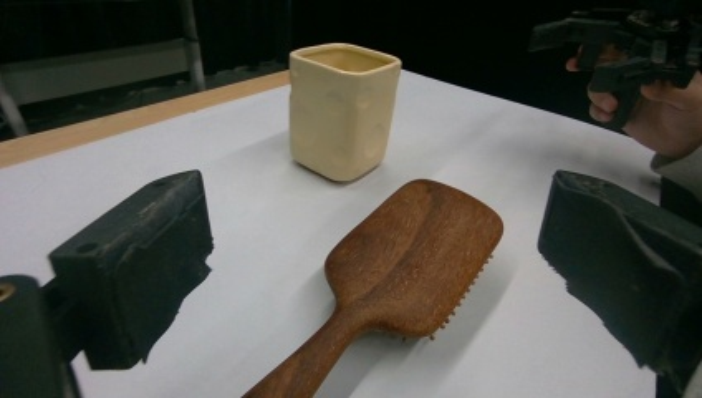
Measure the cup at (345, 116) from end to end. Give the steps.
True size ≈ 13.9 cm
Opposite edges: (345, 43), (345, 181)
Apparent size = 181 - 43 = 138 px
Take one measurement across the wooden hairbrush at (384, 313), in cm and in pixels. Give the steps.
True size ≈ 6.4 cm
Opposite edges: (324, 273), (418, 335)
Apparent size = sqrt((418 - 324)^2 + (335 - 273)^2) = 113 px
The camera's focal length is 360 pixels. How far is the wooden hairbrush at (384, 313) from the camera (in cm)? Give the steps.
Depth = focal length * true size / apparent size = 360 * 6.4 / 113 = 20.4 cm
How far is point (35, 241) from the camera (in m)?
0.254
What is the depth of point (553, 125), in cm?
53.0
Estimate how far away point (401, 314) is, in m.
0.194
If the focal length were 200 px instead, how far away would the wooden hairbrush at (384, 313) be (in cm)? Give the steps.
Depth = focal length * true size / apparent size = 200 * 6.4 / 113 = 11.3 cm
